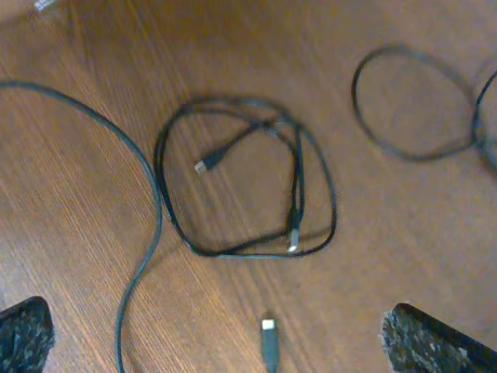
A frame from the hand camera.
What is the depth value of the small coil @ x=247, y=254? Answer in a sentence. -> I'd estimate 275 mm.
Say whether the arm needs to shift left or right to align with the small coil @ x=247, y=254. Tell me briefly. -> Right.
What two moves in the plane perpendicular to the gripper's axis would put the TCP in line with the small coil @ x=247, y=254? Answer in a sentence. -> Go 17 mm to the right and 90 mm down.
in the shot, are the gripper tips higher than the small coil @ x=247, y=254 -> No.
